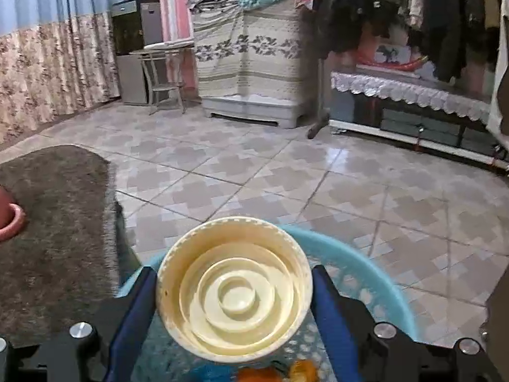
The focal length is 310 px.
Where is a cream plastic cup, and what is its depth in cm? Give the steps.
Pixel: (234, 289)
Opposite edges: (157, 289), (312, 289)
Span in pixels = 312 − 157 = 155 px
True span ≈ 5.6 cm
Distance = focal length × true span / span in pixels = 310 × 5.6 / 155 = 11.2 cm
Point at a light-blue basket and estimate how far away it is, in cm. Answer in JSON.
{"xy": [395, 301], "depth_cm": 22.4}
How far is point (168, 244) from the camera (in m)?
1.067
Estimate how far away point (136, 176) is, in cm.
152.3
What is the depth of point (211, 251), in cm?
12.3
